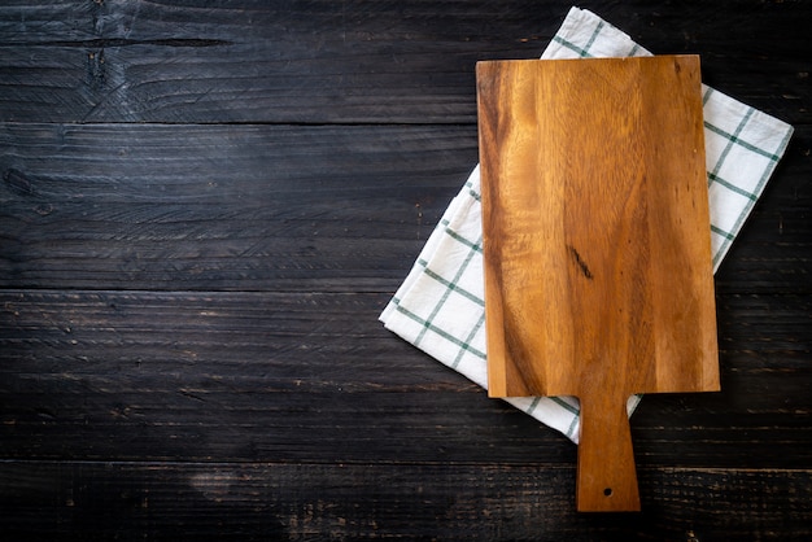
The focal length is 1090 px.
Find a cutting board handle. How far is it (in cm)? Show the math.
Position in the image: (606, 457)
Opposite edges: (603, 396), (609, 511)
Apparent size = sqrt((609 - 603)**2 + (511 - 396)**2) = 115 px
Real size ~ 10.1 cm
Depth = focal length * real size / apparent size = 1090 * 10.1 / 115 = 95.7 cm
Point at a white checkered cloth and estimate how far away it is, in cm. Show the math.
Position in the image: (458, 234)
Opposite edges: (411, 342), (746, 105)
Apparent size = sqrt((746 - 411)**2 + (342 - 105)**2) = 410 px
Real size ~ 37.2 cm
Depth = focal length * real size / apparent size = 1090 * 37.2 / 410 = 98.9 cm
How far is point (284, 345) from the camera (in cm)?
99.8
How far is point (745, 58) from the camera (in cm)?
99.9
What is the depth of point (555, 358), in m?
0.959
